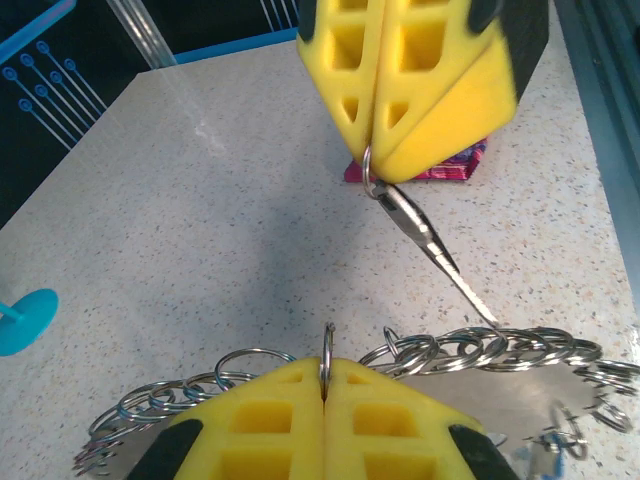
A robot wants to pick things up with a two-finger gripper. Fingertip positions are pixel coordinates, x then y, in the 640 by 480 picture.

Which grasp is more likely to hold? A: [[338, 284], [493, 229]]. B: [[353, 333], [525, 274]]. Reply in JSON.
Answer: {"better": "A", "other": "misses"}

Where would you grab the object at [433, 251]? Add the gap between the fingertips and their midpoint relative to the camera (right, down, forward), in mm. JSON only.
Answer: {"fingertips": [[412, 188], [461, 329]], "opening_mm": 55, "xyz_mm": [35, 3, 120]}

